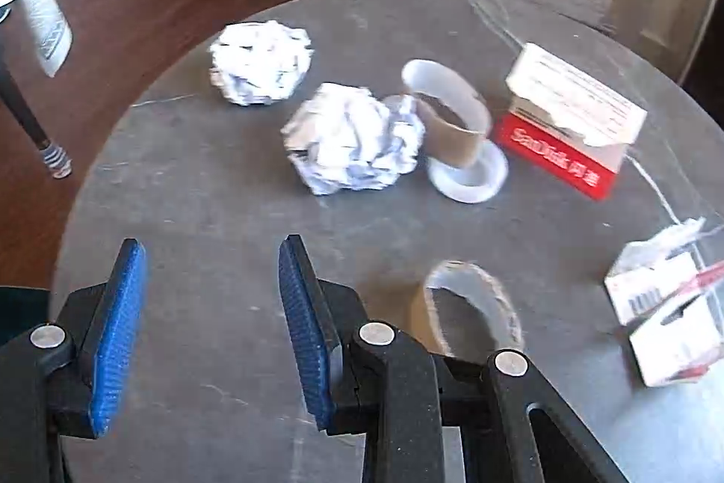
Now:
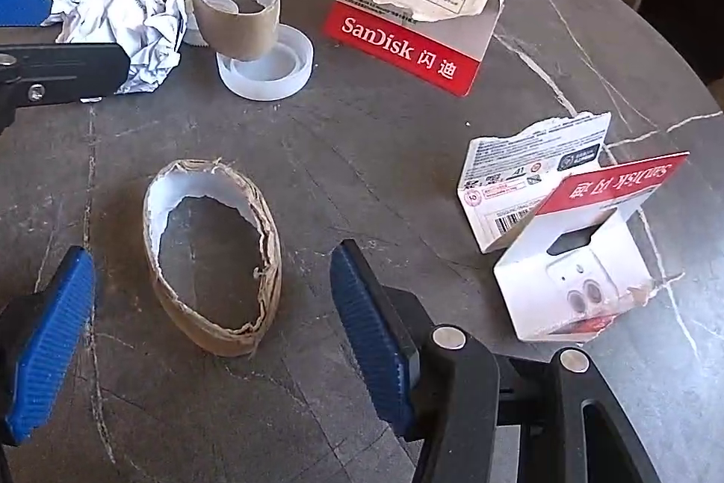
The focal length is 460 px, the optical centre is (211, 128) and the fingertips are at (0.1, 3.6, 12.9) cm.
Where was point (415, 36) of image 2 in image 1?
[570, 149]
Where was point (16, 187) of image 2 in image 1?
[264, 277]
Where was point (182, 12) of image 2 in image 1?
[415, 123]
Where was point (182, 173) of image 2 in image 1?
[444, 272]
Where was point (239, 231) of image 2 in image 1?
[469, 317]
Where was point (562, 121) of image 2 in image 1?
[676, 227]
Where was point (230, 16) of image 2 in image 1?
[455, 130]
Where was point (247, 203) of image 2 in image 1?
[492, 296]
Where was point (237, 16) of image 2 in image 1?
[462, 131]
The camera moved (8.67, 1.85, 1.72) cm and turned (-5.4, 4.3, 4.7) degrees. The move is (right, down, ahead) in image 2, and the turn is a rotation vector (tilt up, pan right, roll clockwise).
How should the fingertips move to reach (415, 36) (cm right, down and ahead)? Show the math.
In image 1: (570, 149)
Lens distortion: too large to triangulate
Depth by eye ~ 18.7 cm
Right of the camera ~ 9.1 cm
Down from the camera ~ -4.1 cm
From the fingertips = (right, down, depth) - fingertips = (9.1, -4.1, 18.7) - (0.1, 3.6, 12.9) = (9.0, -7.7, 5.8) cm
Between the fingers? no
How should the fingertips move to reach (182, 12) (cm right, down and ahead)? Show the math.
In image 1: (415, 123)
Lens distortion: too large to triangulate
Depth by eye ~ 18.1 cm
Right of the camera = (x - centre x) * depth / focal length = (182 - 211) * 18.1 / 460 = -1.1 cm
Down from the camera = (y - centre y) * depth / focal length = (12 - 128) * 18.1 / 460 = -4.6 cm
From the fingertips = (right, down, depth) - fingertips = (-1.1, -4.6, 18.1) - (0.1, 3.6, 12.9) = (-1.2, -8.2, 5.2) cm
Between the fingers? no
